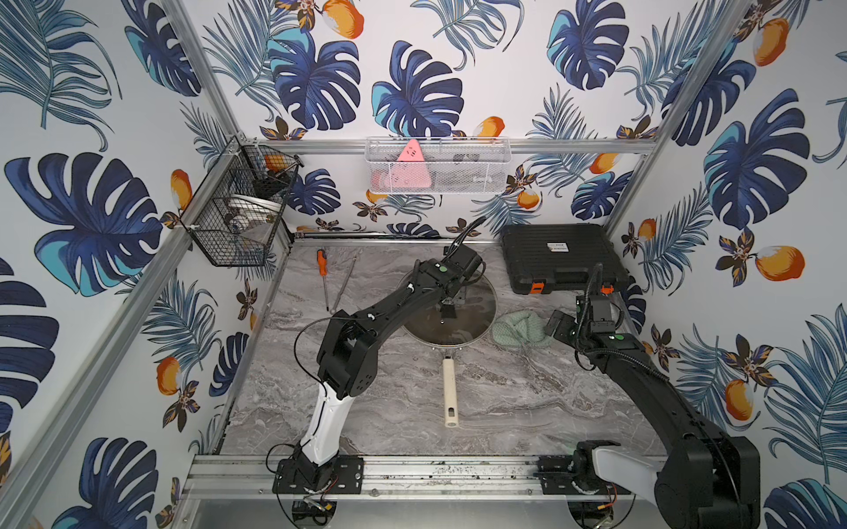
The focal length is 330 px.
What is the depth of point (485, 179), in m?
0.90
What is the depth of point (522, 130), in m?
0.93
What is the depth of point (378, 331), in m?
0.54
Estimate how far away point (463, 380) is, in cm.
90.7
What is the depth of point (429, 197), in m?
1.12
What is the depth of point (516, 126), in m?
0.92
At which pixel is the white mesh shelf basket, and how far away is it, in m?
(483, 164), 0.865 m
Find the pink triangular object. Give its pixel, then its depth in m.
(410, 165), 0.942 m
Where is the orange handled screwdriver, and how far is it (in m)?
(321, 258), 1.168 m
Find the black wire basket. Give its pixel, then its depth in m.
(244, 199), 0.795 m
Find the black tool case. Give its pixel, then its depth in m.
(591, 250), 1.126 m
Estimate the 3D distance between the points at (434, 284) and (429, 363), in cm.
38.6
